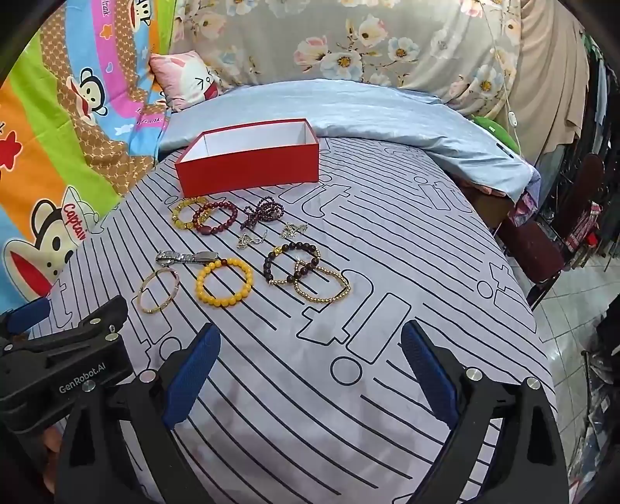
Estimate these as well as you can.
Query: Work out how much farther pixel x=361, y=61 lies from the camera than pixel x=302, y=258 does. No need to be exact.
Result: around 644 millimeters
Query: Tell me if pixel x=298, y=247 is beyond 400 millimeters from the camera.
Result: no
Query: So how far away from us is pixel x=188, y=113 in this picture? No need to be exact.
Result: around 725 millimeters
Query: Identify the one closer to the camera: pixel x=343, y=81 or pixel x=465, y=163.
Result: pixel x=465, y=163
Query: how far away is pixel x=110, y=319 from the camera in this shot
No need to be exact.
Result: around 106 millimeters
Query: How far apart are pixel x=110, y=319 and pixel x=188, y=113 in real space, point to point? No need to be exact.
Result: around 947 millimeters
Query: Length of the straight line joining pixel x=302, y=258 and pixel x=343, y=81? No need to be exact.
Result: around 1200 millimeters
